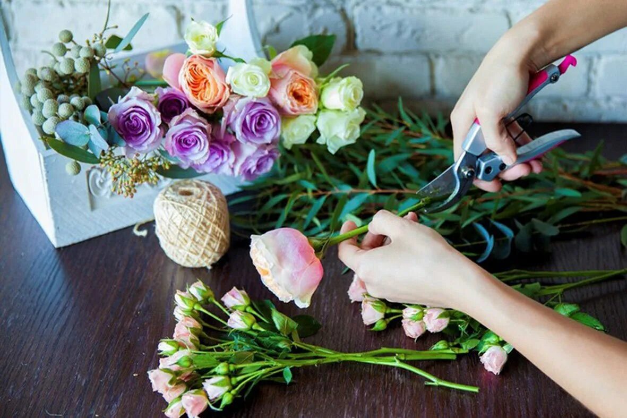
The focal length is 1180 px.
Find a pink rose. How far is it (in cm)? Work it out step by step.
Pixel: (287, 265)
Edge pixels: (264, 233), (310, 301)
Size in pixels = sqrt((310 - 264)^2 + (301 - 233)^2) = 82 px
Real size: about 7.5 cm
Depth = focal length * real size / size in pixels = 1180 * 7.5 / 82 = 107.9 cm
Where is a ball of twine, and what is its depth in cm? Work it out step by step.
Pixel: (192, 223)
Edge pixels: (181, 180), (204, 266)
Size in pixels = sqrt((204 - 181)^2 + (266 - 180)^2) = 89 px
Real size: about 9.4 cm
Depth = focal length * real size / size in pixels = 1180 * 9.4 / 89 = 124.6 cm
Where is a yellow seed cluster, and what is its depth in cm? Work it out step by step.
Pixel: (131, 171)
Edge pixels: (101, 166), (169, 167)
Size in pixels = sqrt((169 - 101)^2 + (167 - 166)^2) = 68 px
Real size: about 7.2 cm
Depth = focal length * real size / size in pixels = 1180 * 7.2 / 68 = 124.9 cm
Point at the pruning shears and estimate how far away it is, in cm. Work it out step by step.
Pixel: (491, 161)
Edge pixels: (423, 211), (575, 64)
Size in pixels = sqrt((575 - 423)^2 + (211 - 64)^2) = 211 px
Real size: about 21.5 cm
Depth = focal length * real size / size in pixels = 1180 * 21.5 / 211 = 120.2 cm
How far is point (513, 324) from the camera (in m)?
1.015
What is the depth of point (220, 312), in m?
1.199
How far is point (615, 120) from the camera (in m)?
1.570
